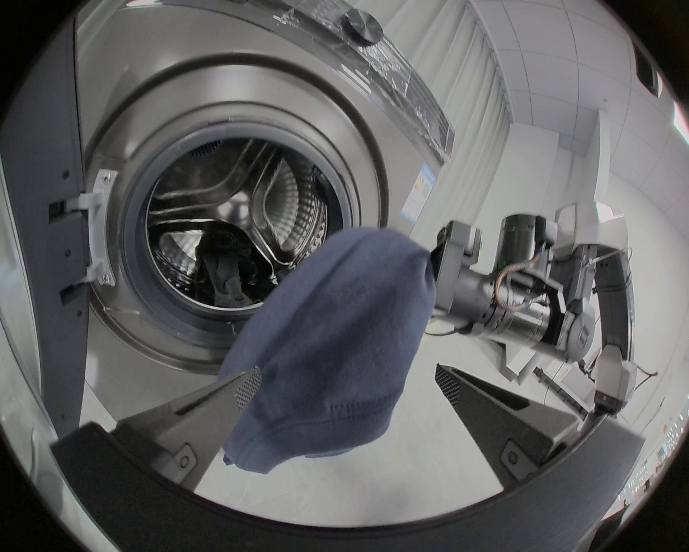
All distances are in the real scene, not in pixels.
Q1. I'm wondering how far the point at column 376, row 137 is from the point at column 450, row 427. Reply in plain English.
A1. About 40.1 inches, straight-line.

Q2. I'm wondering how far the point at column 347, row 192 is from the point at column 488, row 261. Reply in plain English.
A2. About 94.8 inches, straight-line.

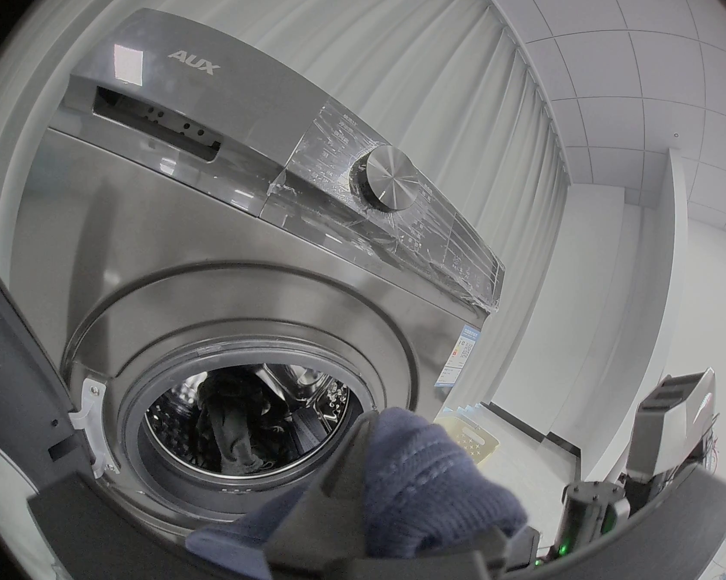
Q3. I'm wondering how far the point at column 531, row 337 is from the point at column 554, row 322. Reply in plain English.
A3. About 11.4 inches, straight-line.

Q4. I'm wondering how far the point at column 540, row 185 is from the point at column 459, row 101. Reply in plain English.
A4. About 49.4 inches, straight-line.

